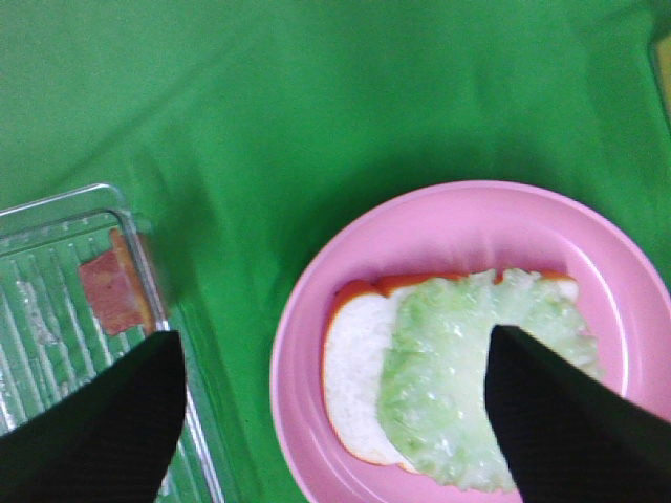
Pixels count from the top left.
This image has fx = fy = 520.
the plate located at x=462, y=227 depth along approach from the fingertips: 15 centimeters
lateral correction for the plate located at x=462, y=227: right
